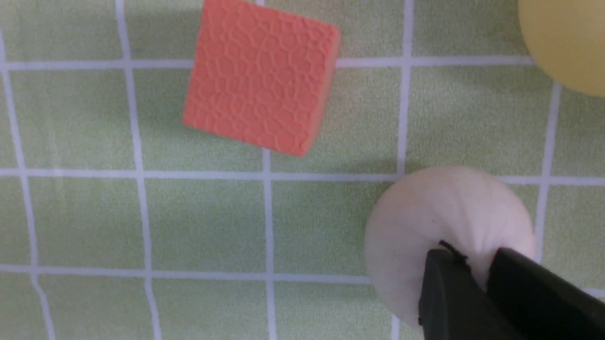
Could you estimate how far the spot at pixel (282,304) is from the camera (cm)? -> 16.6 cm
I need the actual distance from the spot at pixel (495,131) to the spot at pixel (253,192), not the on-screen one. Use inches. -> 3.4 in
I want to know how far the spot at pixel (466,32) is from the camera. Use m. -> 0.135 m
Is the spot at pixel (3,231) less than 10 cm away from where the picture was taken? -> no
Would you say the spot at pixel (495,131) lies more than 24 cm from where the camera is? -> no
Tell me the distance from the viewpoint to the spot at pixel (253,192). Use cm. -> 15.6 cm
